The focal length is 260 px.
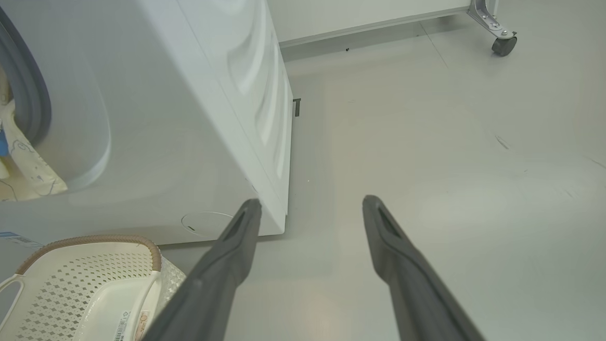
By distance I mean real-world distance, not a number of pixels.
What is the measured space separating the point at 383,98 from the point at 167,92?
584mm

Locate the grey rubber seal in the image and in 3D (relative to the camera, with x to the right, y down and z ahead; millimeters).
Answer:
[29, 100], at (-288, -74, 263)

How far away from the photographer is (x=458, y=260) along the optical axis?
0.401m

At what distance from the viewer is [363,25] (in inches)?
30.75

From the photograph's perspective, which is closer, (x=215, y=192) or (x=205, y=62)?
(x=205, y=62)

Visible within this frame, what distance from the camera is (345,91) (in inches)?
29.28

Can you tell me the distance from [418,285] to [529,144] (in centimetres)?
63.1

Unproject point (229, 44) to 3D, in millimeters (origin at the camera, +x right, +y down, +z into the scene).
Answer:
(-94, -161, 327)

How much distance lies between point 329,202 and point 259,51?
0.314m

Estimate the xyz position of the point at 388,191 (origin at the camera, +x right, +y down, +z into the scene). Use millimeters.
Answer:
(174, 43, 511)

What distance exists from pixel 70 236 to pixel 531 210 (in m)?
0.863

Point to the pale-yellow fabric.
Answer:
[17,167]

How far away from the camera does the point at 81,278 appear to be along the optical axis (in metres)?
0.488

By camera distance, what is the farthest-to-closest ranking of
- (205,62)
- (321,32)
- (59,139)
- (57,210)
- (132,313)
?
(321,32) → (132,313) → (57,210) → (59,139) → (205,62)

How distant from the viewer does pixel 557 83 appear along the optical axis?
0.587m

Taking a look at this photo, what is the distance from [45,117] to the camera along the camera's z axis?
0.286 m

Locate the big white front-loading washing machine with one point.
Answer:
[188,115]

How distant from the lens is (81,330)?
477 millimetres

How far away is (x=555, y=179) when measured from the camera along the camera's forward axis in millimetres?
446

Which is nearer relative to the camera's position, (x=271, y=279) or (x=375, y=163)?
(x=271, y=279)
